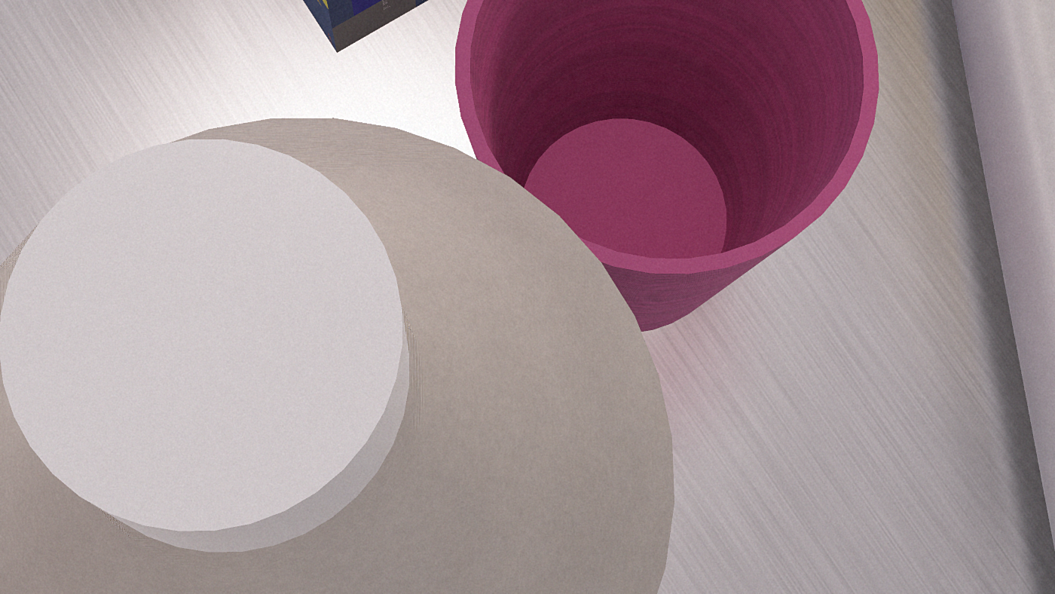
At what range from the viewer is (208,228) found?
13.8cm

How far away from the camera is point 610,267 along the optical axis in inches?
13.74

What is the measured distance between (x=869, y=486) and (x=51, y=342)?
0.34 meters

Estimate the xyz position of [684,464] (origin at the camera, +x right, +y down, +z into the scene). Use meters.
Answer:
(0.039, 0.041, 0.449)

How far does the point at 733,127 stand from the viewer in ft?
1.44

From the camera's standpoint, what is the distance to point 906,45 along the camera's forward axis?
18.74 inches

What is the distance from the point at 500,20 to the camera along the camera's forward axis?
37.6 cm

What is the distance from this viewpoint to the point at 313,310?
0.448 feet

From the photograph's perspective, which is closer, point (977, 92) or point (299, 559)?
point (299, 559)

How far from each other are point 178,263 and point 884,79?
36.1cm

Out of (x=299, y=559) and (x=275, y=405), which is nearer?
(x=275, y=405)

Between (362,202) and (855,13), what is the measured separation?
7.95 inches

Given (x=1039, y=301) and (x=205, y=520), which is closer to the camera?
(x=205, y=520)

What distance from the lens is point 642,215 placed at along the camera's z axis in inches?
18.07

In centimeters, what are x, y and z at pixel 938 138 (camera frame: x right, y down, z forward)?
(10.6, -4.1, 47.0)

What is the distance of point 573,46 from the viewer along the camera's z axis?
0.42 metres

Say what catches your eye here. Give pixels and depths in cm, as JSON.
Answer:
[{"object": "cup", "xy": [671, 127], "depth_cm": 46.2}]

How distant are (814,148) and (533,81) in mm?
72
